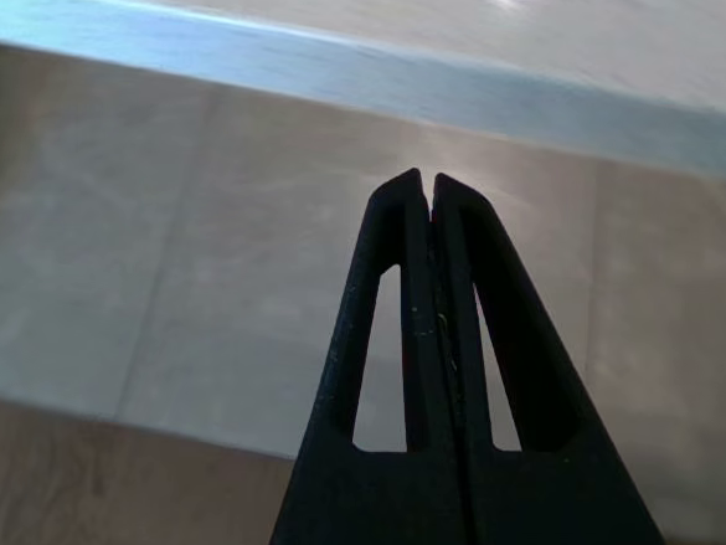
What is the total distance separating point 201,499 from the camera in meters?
1.018

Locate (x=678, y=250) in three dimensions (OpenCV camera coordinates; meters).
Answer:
(0.463, -0.034, 1.185)

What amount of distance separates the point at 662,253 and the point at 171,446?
29.18 inches

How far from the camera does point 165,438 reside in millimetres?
1048

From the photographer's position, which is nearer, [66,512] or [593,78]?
[593,78]

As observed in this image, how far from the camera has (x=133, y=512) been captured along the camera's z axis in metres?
1.009

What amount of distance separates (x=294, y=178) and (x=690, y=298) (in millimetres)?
602

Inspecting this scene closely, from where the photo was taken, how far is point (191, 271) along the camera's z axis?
114.6cm

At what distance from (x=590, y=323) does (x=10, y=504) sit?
80.6cm

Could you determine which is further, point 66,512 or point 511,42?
point 66,512

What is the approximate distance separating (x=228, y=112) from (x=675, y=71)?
1068 mm

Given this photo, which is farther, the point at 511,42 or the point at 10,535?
the point at 10,535

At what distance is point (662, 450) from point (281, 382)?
51.6 cm

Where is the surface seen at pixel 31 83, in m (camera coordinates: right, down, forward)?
(-0.528, -0.302, 1.266)

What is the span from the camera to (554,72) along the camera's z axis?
25.0cm

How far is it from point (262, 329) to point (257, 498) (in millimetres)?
229

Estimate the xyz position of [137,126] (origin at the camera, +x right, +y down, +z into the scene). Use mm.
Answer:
(-349, -227, 1233)

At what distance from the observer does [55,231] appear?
1.157 metres

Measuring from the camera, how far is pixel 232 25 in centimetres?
25.5

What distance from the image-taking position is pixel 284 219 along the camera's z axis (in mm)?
1183

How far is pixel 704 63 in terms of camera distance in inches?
9.97
